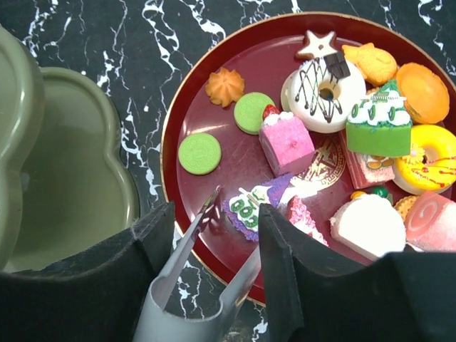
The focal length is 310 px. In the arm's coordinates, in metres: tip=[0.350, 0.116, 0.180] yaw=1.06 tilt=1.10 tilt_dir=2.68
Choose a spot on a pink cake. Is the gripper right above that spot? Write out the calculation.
Pink cake: at (447, 228)
Where the gripper would land: (235, 227)
Offset right in the picture ≈ 0.165 m
Offset up in the picture ≈ -0.006 m
Picture right, in the arm's axes = (cos(yaw), sin(yaw)) = (cos(1.06), sin(1.06)) = (0.489, 0.872)
Picture up, in the arm's axes = (-sin(yaw), cos(yaw)) = (-0.872, 0.489)
Move = offset right * picture right + offset up * picture up = 0.165 * (0.489, 0.872) + (-0.006) * (-0.872, 0.489) = (0.086, 0.141) m
Target = tip + move = (0.350, 0.116) + (0.086, 0.141) = (0.436, 0.257) m
Length of the move = sqrt(0.086^2 + 0.141^2) = 0.165 m
Lined up (within 0.02 m)? 0.165 >= 0.02, so no
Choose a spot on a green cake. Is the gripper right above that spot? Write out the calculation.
Green cake: at (380, 124)
Where the gripper would land: (235, 227)
Offset right in the picture ≈ 0.117 m
Offset up in the picture ≈ 0.074 m
Picture right, in the arm's axes = (cos(yaw), sin(yaw)) = (cos(1.06), sin(1.06)) = (0.489, 0.872)
Picture up, in the arm's axes = (-sin(yaw), cos(yaw)) = (-0.872, 0.489)
Move = offset right * picture right + offset up * picture up = 0.117 * (0.489, 0.872) + 0.074 * (-0.872, 0.489) = (-0.007, 0.138) m
Target = tip + move = (0.350, 0.116) + (-0.007, 0.138) = (0.343, 0.254) m
Length of the move = sqrt((-0.007)^2 + 0.138^2) = 0.138 m
Lined up (within 0.02 m)? 0.138 >= 0.02, so no
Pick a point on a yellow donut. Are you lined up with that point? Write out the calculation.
Yellow donut: at (428, 170)
Where the gripper would land: (235, 227)
Offset right in the picture ≈ 0.176 m
Offset up in the picture ≈ 0.047 m
Picture right, in the arm's axes = (cos(yaw), sin(yaw)) = (cos(1.06), sin(1.06)) = (0.489, 0.872)
Picture up, in the arm's axes = (-sin(yaw), cos(yaw)) = (-0.872, 0.489)
Move = offset right * picture right + offset up * picture up = 0.176 * (0.489, 0.872) + 0.047 * (-0.872, 0.489) = (0.045, 0.176) m
Target = tip + move = (0.350, 0.116) + (0.045, 0.176) = (0.395, 0.292) m
Length of the move = sqrt(0.045^2 + 0.176^2) = 0.182 m
Lined up (within 0.02 m)? 0.182 >= 0.02, so no
